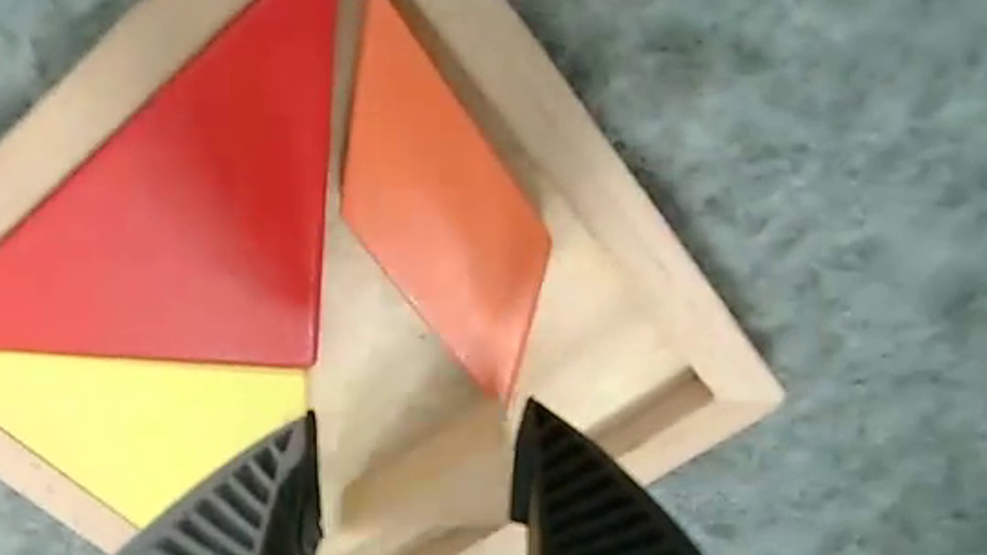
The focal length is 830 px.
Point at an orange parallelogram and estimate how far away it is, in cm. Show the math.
Position in the image: (438, 206)
Opposite edges: (364, 244), (496, 154)
Span in the image = sqrt((496 - 364)**2 + (244 - 154)**2) = 160 px
Physical span ~ 2.4 cm
Distance = focal length * physical span / span in the image = 830 * 2.4 / 160 = 12.4 cm
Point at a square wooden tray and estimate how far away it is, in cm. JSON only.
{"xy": [630, 270], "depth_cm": 13.0}
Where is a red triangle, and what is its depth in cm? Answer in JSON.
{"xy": [174, 244], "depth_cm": 12.4}
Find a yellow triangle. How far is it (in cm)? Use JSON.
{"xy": [119, 416], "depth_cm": 14.5}
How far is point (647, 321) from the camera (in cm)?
13.7
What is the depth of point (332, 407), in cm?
14.7
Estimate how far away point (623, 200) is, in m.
0.12
